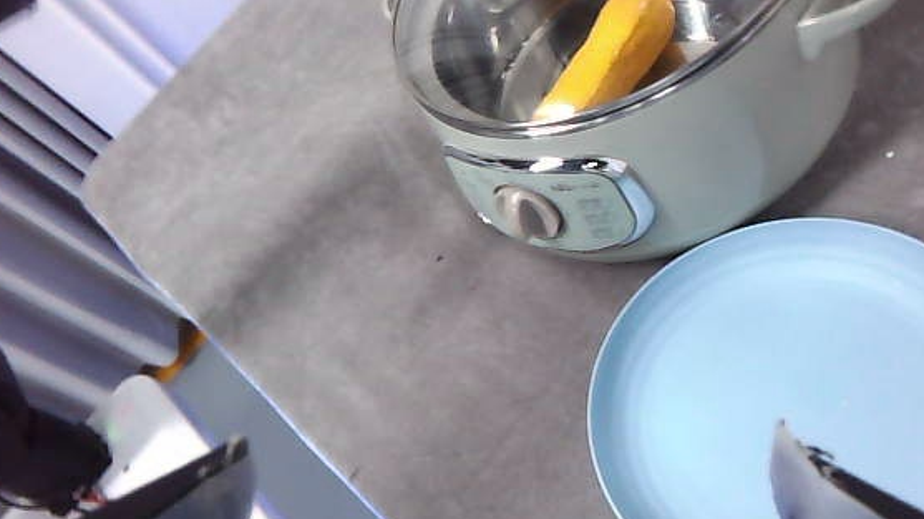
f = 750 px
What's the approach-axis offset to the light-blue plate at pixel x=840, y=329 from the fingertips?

The forward offset of the light-blue plate at pixel x=840, y=329 from the gripper's fingertips along the gripper's pointing direction is 23.9 cm.

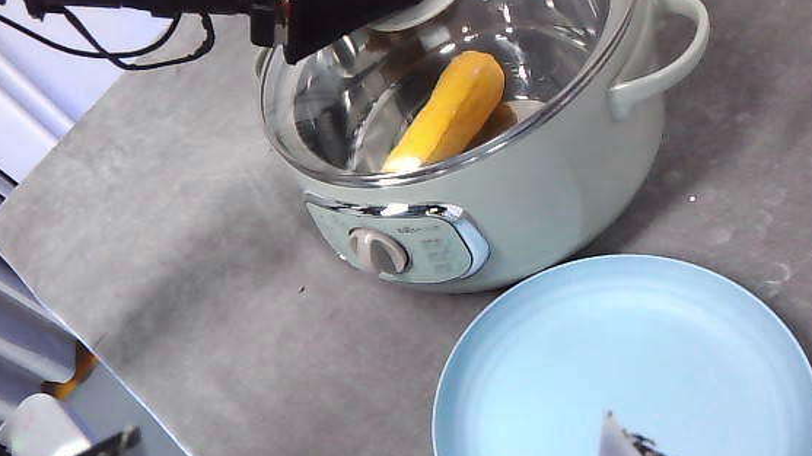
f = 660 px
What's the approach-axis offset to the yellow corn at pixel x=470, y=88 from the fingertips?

The forward offset of the yellow corn at pixel x=470, y=88 from the gripper's fingertips along the gripper's pointing direction is 34.8 cm.

